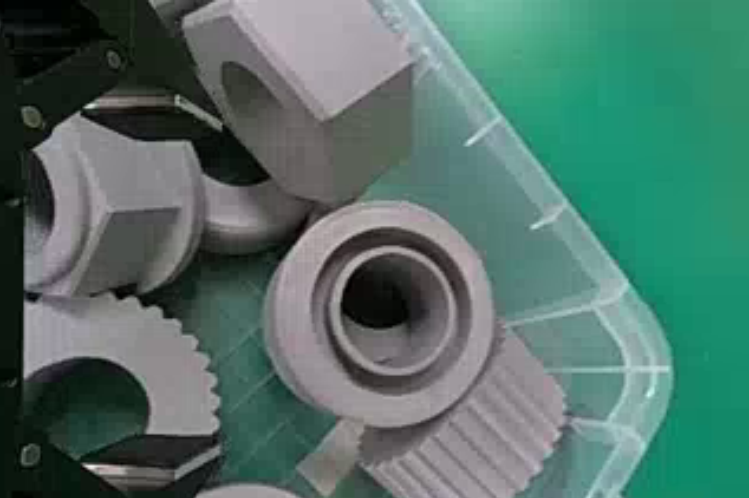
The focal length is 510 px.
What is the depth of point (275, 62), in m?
0.178
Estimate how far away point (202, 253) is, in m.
0.283
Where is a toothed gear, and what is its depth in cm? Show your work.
Position in the image: (454, 466)
Edges: (397, 497), (553, 382)
Span in pixels = √((553 - 397)² + (497 - 382)²) = 194 px
Actual span ≈ 9.4 cm
Depth = focal length · actual span / span in pixels = 510 · 9.4 / 194 = 24.7 cm
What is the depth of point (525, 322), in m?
0.289
